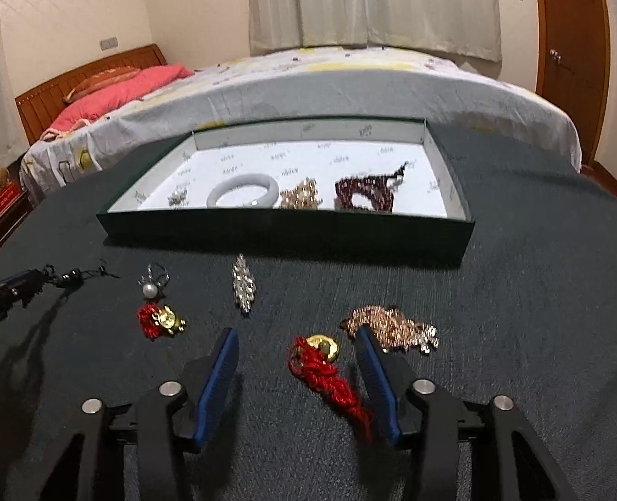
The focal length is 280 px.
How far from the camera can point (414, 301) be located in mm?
158

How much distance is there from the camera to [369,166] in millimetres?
283

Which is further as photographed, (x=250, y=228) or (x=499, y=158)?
(x=499, y=158)

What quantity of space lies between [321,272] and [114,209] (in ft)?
0.768

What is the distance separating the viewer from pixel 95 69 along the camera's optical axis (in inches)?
45.01

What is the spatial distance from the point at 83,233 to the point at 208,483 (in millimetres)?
326

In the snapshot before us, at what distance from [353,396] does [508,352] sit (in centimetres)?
9.4

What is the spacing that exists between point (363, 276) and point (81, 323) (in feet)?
0.727

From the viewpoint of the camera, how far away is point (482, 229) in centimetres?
19.7

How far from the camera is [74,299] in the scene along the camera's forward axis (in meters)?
0.188

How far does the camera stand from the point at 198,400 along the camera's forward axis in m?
0.070

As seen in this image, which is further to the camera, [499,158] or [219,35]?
[219,35]

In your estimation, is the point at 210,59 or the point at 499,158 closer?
the point at 499,158

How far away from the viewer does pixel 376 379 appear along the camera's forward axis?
8.7 centimetres

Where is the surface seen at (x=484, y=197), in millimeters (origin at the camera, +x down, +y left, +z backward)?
(-52, -169, -229)

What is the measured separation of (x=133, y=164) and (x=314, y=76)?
38.3cm

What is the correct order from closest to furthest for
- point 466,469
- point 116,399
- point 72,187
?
point 466,469
point 116,399
point 72,187

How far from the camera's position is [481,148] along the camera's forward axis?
34.3 cm

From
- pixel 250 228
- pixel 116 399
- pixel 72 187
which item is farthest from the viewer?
pixel 72 187

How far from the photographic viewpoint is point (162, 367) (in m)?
0.140

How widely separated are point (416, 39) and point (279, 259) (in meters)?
1.864

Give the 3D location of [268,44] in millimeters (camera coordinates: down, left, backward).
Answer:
(-1415, 256, -1528)

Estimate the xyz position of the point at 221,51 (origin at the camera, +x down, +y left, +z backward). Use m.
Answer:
(-1.516, 0.632, -1.654)
